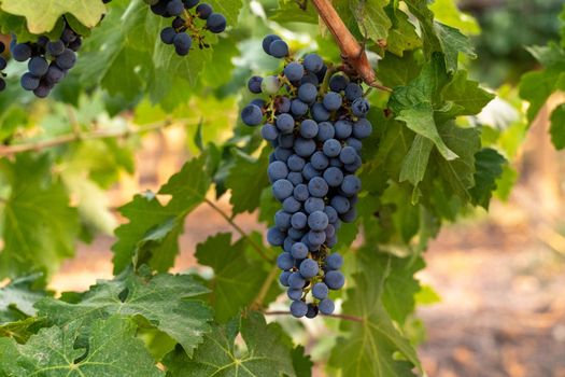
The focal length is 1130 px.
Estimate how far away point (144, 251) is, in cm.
88.1
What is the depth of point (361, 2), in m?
0.732
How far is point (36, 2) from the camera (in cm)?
67.1
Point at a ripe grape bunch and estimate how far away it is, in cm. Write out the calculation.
Position in the image: (310, 168)
Edge pixels: (306, 56), (314, 315)
Apparent span = √((314 − 306)² + (315 − 56)²) = 259 px
Actual span ≈ 16.8 cm
Distance = focal length × actual span ÷ apparent span = 1130 × 16.8 ÷ 259 = 73.3 cm
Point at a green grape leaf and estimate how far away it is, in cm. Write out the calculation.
Position in the image: (141, 302)
Edge pixels: (38, 302), (210, 310)
Apparent span = √((210 − 38)² + (310 − 302)²) = 172 px
Actual span ≈ 11.6 cm
Distance = focal length × actual span ÷ apparent span = 1130 × 11.6 ÷ 172 = 76.2 cm
